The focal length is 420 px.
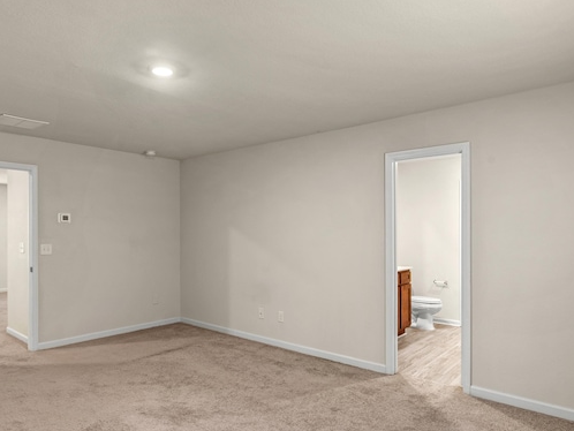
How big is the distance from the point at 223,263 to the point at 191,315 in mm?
1016

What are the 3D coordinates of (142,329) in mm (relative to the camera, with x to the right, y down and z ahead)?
(-1950, 1532, 5561)

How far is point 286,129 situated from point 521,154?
6.98 ft

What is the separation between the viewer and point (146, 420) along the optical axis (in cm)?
287

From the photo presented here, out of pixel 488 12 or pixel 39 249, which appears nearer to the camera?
pixel 488 12

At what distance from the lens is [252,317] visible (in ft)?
16.7

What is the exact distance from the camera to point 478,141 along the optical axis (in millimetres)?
3451

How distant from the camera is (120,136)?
4.59m

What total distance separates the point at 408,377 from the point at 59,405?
2923 millimetres

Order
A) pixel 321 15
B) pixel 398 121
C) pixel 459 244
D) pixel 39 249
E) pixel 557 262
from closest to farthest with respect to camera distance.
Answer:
pixel 321 15 → pixel 557 262 → pixel 398 121 → pixel 39 249 → pixel 459 244

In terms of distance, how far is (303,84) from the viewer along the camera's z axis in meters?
3.06

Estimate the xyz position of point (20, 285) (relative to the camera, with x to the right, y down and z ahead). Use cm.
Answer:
(-325, 85, 502)

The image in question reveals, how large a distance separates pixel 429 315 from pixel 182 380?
345 centimetres

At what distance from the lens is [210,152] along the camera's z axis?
5.55 m

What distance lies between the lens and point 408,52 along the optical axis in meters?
2.54

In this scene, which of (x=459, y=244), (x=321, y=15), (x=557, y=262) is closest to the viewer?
(x=321, y=15)

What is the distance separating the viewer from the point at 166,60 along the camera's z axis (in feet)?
8.49

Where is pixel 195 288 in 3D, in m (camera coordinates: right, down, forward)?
(-1.29, 1.03, 5.84)

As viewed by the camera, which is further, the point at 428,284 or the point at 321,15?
the point at 428,284

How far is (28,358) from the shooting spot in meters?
4.27

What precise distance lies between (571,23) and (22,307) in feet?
18.8

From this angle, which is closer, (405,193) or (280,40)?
(280,40)

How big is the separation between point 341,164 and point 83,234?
3.21 metres
